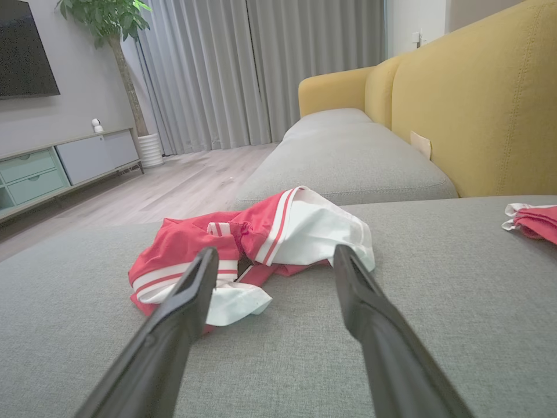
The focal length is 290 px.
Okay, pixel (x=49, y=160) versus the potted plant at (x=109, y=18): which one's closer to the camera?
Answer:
Pixel (x=49, y=160)
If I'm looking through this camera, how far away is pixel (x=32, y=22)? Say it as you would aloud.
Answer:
Two hundred twenty-eight centimetres
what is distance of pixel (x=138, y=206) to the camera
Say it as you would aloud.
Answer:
Two hundred one centimetres
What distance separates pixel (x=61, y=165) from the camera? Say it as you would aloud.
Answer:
Two hundred sixteen centimetres
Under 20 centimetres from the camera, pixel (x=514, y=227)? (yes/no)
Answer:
No
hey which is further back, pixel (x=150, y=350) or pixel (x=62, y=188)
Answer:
Pixel (x=62, y=188)
